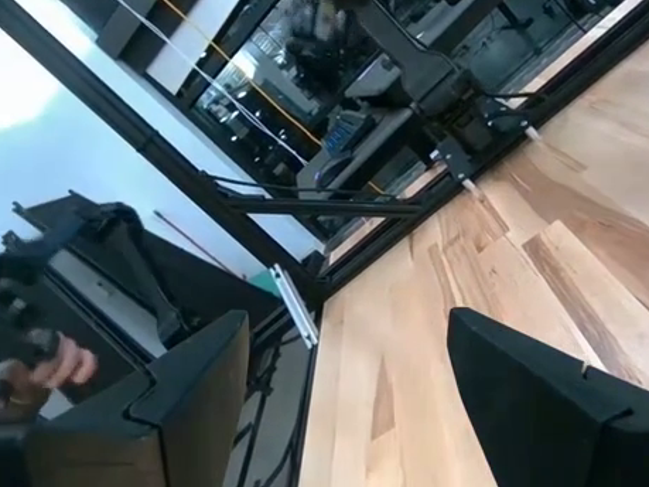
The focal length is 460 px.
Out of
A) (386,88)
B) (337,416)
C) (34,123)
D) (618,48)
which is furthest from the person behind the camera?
(34,123)

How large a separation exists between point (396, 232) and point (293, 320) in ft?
0.780

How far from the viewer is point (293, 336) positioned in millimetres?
780

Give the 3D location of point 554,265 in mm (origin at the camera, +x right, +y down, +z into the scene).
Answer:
(209, 20, 419)

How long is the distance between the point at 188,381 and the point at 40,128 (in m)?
3.637

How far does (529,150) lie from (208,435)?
2.086 feet

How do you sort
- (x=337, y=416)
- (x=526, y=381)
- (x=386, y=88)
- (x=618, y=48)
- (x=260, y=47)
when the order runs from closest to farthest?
(x=526, y=381)
(x=337, y=416)
(x=618, y=48)
(x=386, y=88)
(x=260, y=47)

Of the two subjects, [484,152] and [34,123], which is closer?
[484,152]

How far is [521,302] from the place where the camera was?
1.373 ft

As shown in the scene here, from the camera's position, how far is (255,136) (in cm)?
355.8

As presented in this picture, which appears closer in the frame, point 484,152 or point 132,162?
point 484,152

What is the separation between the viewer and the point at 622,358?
0.304 meters

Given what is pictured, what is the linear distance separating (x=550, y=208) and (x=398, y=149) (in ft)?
2.072

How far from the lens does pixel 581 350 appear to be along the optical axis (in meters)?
0.333

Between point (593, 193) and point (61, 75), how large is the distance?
69.8cm

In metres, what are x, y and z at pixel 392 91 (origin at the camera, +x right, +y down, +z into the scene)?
(0.159, -0.357, 1.080)

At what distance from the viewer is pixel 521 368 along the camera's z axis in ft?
0.249

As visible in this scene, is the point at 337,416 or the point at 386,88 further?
the point at 386,88

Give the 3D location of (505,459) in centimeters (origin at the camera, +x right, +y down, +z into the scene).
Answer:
(3.2, 3.9, 8.2)

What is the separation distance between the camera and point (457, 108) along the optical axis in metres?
0.645

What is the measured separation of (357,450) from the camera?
441mm

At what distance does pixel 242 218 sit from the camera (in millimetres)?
729

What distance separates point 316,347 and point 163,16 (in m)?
3.332
